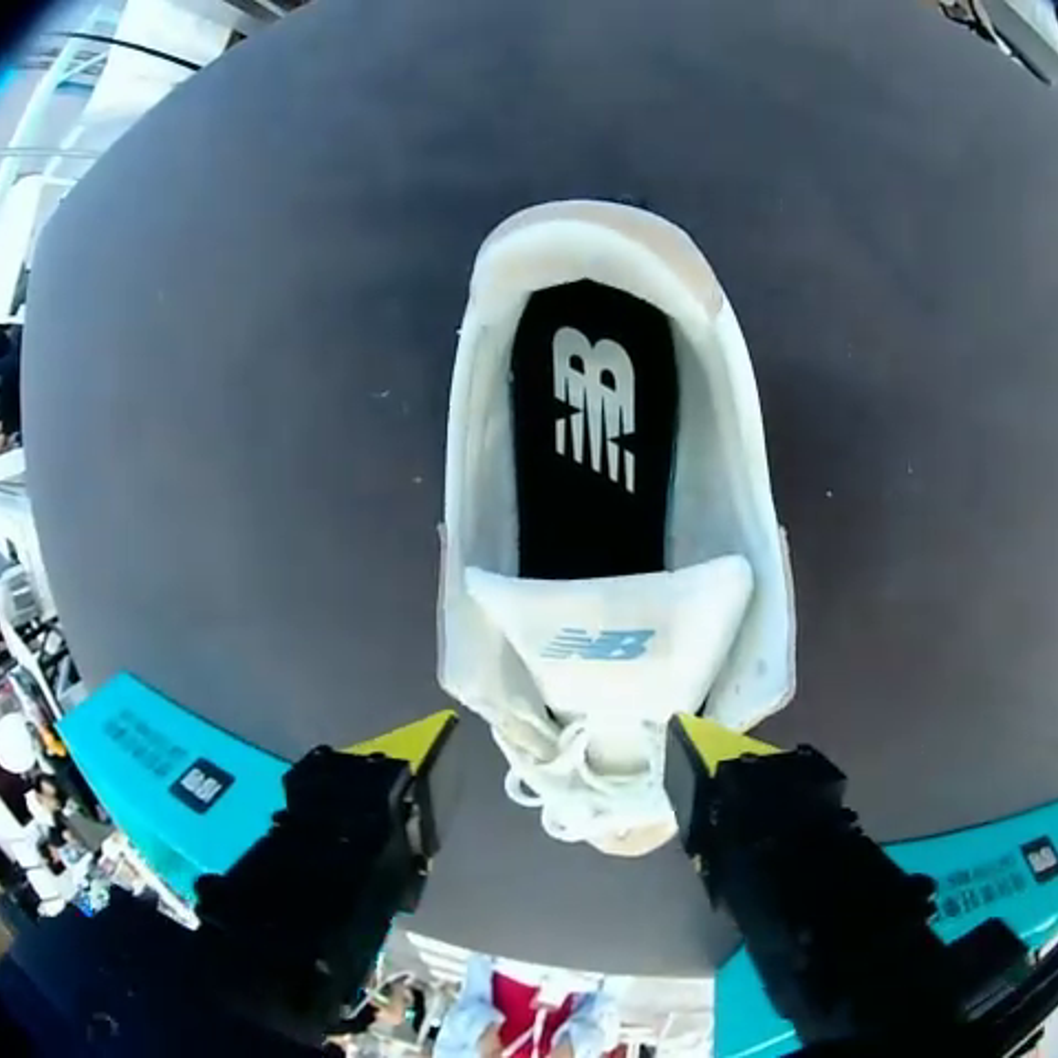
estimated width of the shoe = 9.4 centimetres
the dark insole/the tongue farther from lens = The dark insole
